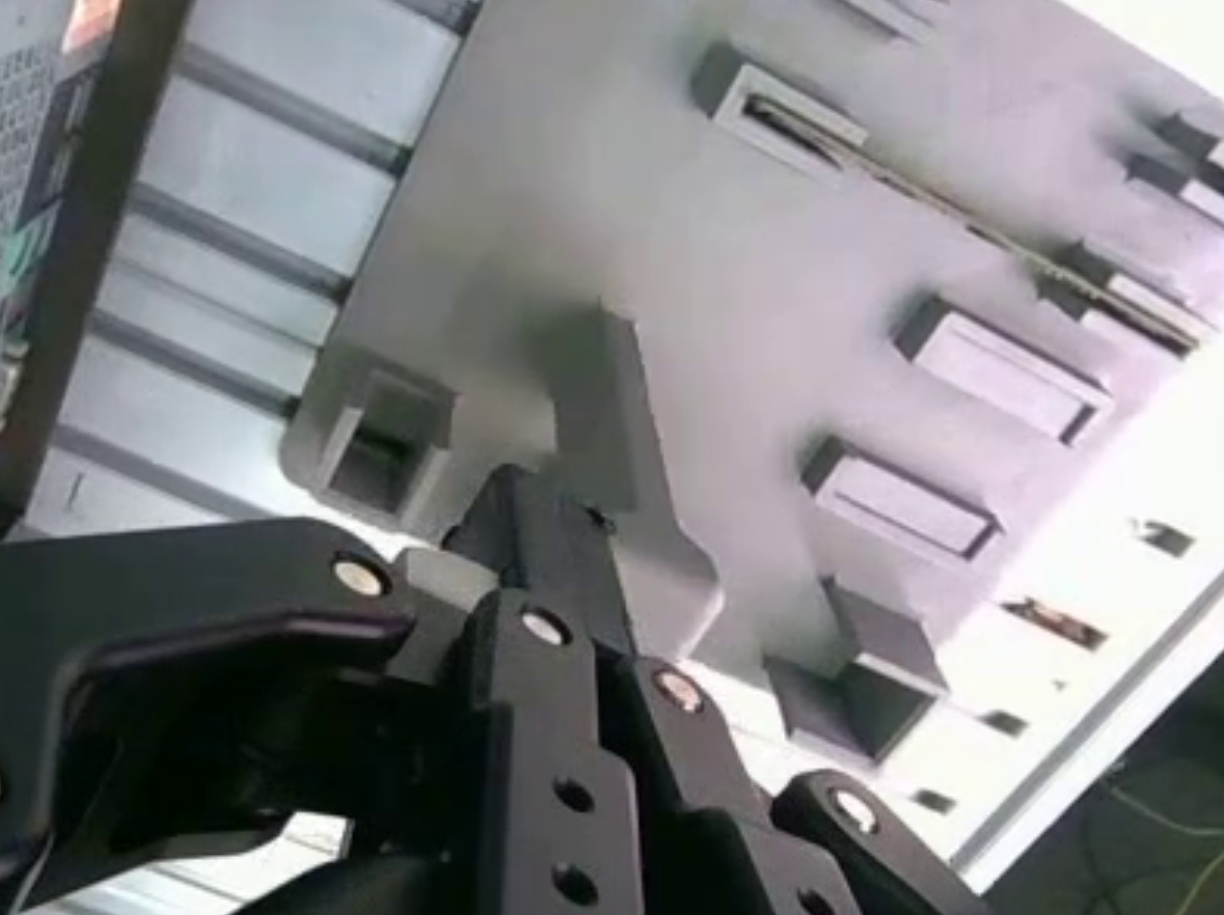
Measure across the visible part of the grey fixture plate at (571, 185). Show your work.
Physical size ≈ 21.4 cm
Edge pixels: (447, 90), (1079, 476)
Size in pixels = √((1079 - 447)² + (476 - 90)²) = 741 px
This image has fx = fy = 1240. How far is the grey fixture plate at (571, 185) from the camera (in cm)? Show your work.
Distance = focal length · physical size / size in pixels = 1240 · 21.4 / 741 = 35.8 cm
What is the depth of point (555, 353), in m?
0.350
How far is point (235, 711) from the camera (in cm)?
10.9
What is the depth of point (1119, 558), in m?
0.385
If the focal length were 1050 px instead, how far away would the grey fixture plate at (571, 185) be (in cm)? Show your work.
Distance = focal length · physical size / size in pixels = 1050 · 21.4 / 741 = 30.3 cm
